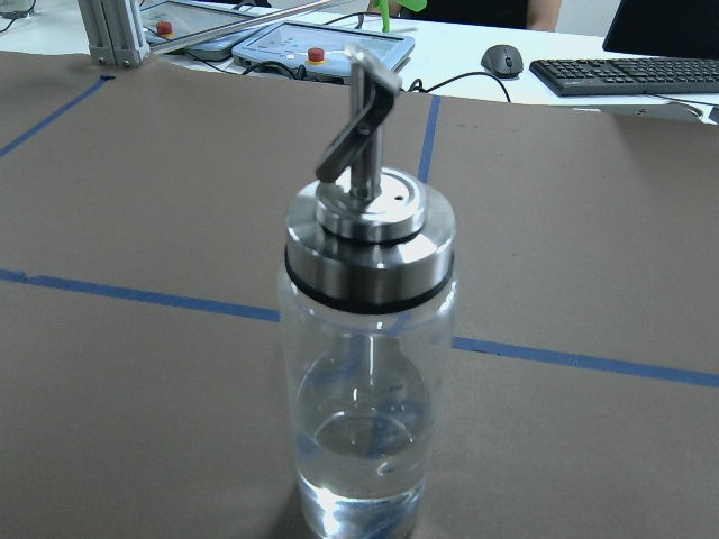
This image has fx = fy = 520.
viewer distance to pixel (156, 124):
551 mm
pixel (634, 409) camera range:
304 mm
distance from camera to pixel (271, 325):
342 mm
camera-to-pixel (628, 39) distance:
661 mm
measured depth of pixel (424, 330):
157 mm
